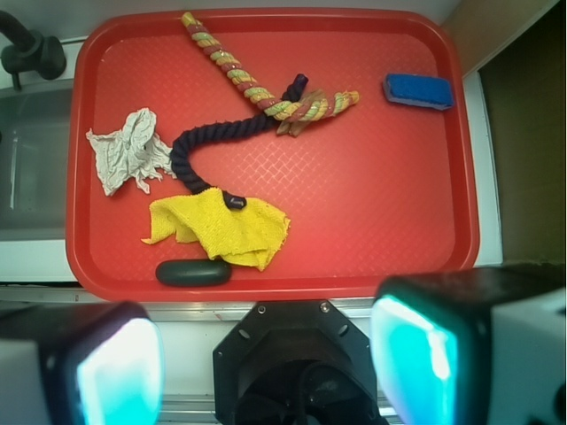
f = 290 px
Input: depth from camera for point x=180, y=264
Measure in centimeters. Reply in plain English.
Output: Looks like 26.5 centimeters.
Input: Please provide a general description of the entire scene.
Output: A red tray with a textured surface holds a multicoloured rope, a dark navy rope, a white cloth, a yellow cloth, a blue rectangular item and a dark rounded object. A grey basin is partly visible to the left of the tray, and parts of a black gripper appear along the bottom of the view.
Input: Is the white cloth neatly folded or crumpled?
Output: Crumpled
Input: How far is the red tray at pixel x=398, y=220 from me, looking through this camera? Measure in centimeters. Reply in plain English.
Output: Roughly 28.1 centimeters.
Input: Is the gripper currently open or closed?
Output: Open
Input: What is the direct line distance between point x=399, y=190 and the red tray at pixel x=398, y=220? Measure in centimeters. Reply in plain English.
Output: 3.0 centimeters
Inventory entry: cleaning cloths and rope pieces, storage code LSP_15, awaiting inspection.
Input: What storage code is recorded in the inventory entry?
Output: LSP_15
